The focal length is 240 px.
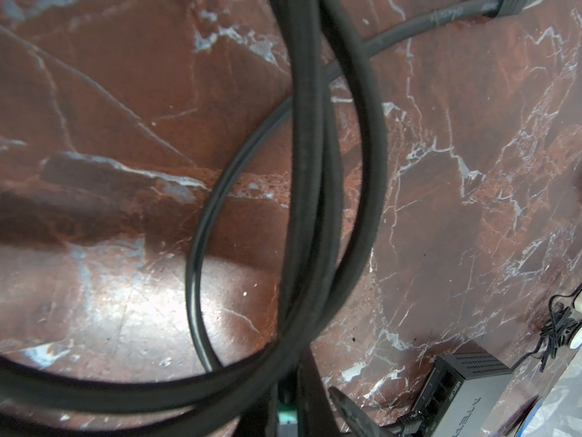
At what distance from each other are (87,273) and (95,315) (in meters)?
0.018

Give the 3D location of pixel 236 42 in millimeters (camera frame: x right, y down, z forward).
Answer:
(-19, -58, 86)

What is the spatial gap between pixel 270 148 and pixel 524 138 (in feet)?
0.620

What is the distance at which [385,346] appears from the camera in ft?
0.610

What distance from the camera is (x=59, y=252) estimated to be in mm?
84

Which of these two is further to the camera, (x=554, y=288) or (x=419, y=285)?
(x=554, y=288)

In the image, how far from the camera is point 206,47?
8.3cm

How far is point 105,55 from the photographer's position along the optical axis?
2.88 inches

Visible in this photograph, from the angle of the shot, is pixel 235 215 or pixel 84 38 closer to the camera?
pixel 84 38

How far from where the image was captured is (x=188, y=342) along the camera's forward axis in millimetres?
116

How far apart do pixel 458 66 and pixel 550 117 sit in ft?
0.363

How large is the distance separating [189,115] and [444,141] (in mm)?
137

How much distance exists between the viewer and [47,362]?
0.094 metres

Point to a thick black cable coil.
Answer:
[303, 170]

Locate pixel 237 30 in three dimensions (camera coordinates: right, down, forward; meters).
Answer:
(-0.019, -0.061, 0.085)

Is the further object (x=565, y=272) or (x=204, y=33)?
(x=565, y=272)

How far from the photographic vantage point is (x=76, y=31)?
0.227 feet

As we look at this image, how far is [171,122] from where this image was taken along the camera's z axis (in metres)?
0.086
